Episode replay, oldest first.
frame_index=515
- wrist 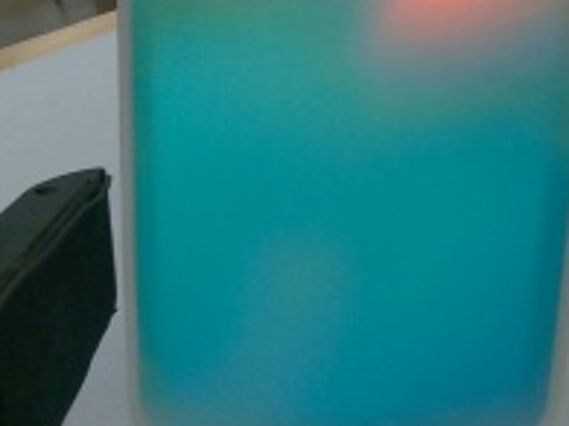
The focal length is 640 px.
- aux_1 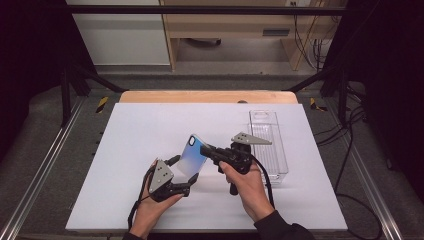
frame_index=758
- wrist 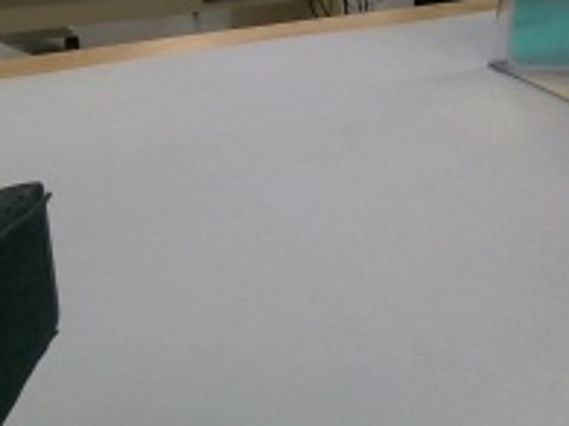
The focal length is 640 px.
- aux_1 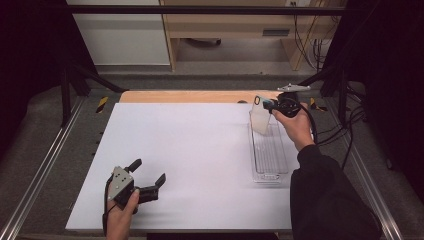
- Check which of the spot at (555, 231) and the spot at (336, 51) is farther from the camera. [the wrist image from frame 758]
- The spot at (336, 51)
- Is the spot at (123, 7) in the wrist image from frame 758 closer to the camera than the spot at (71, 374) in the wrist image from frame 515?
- No
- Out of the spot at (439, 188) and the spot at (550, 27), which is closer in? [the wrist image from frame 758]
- The spot at (439, 188)
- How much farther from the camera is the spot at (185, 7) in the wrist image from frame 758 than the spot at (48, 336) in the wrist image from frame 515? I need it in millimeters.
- 1435 mm
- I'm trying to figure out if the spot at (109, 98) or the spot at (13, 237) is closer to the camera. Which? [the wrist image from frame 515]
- The spot at (13, 237)
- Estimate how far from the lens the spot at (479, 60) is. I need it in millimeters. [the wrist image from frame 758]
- ~479 mm
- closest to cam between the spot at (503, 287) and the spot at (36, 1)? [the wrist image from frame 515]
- The spot at (503, 287)
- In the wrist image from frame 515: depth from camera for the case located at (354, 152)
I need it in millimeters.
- ~85 mm
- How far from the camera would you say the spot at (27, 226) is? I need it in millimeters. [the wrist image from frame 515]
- ~79 mm
